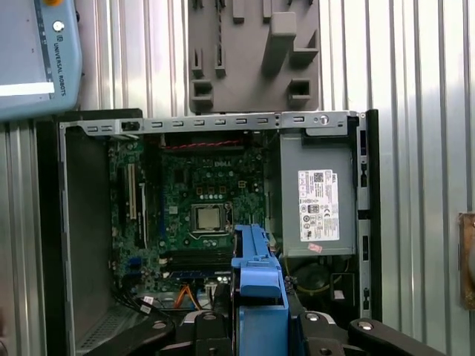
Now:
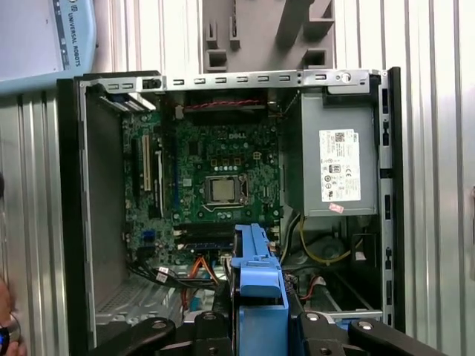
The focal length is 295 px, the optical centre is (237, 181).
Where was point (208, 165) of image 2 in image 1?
[194, 192]
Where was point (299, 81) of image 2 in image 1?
[277, 124]
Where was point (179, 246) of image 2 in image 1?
[164, 275]
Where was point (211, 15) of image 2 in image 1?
[196, 43]
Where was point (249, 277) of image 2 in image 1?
moved
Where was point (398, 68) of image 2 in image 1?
[376, 110]
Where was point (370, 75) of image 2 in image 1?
[348, 117]
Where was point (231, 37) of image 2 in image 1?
[217, 66]
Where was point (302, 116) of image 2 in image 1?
[281, 156]
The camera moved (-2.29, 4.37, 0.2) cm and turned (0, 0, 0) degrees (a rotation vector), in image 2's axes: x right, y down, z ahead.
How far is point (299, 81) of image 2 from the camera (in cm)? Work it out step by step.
In image 1: (277, 124)
Lens distortion: small
With the camera's turn undone = (277, 124) rotated by (0, 0, 0) degrees = (277, 124)
Disparity in y = 124 - 81 = 43 px
Pixels from centre = 124 - 181 = -57 px
Depth = (focal length * move down - pixels from centre * move ahead) / disparity = (295 * 4.37 - (-57) * 0.2) / 43 = (1289.15 - (-11.4)) / 43 = 1300.55 / 43 = 30.2 cm
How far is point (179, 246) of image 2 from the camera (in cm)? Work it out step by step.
In image 1: (164, 275)
Lens distortion: small
With the camera's turn undone = (164, 275) rotated by (0, 0, 0) degrees = (164, 275)
Disparity in y = 275 - 246 = 29 px
Pixels from centre = 275 - 181 = 94 px
Depth = (focal length * move down - pixels from centre * move ahead) / disparity = (295 * 4.37 - 94 * 0.2) / 29 = (1289.15 - 18.8) / 29 = 1270.35 / 29 = 43.8 cm
